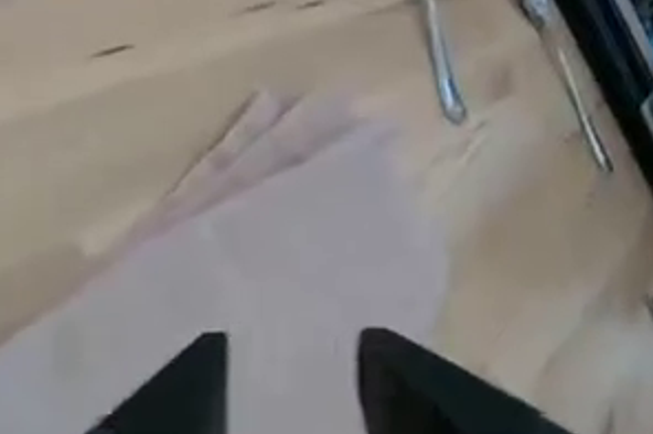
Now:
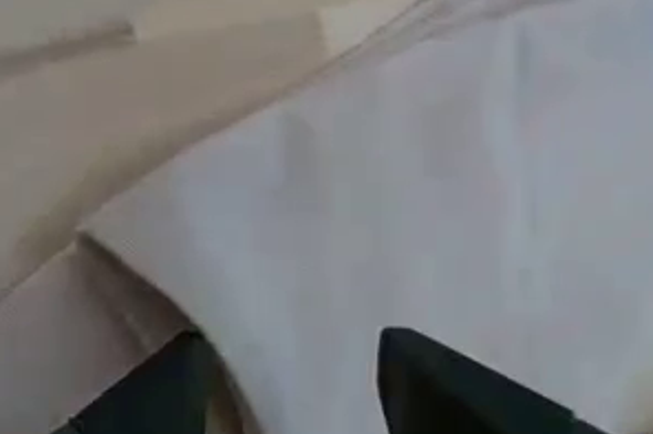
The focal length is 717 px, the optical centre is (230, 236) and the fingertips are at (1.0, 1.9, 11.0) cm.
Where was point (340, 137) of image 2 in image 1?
[107, 316]
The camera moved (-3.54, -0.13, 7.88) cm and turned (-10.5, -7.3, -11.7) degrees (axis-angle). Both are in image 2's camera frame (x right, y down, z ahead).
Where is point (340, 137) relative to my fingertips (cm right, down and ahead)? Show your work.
In image 1: (107, 316)
Lens distortion: small
Without the rotation = (107, 316) rotated by (10.5, 7.3, 11.7) degrees = (199, 168)
Shift in x = 199 - 340 = -141 px
Pixels from centre = 199 - 230 = -31 px
Depth = (focal length · move right - pixels from centre · move ahead) / shift = (717 · (-3.54) - (-31) · 7.88) / (-141) = (-2538.18 - (-244.28)) / (-141) = -2293.9 / (-141) = 16.3 cm
Right of the camera = (x - centre x) · depth / focal length = (340 - 230) · 16.3 / 717 = 2.5 cm
Down from the camera = (y - centre y) · depth / focal length = (137 - 236) · 16.3 / 717 = -2.3 cm
From the fingertips = (right, down, depth) - fingertips = (2.5, -2.3, 16.3) - (1.0, 1.9, 11.0) = (1.5, -4.2, 5.3) cm
Between the fingers? no
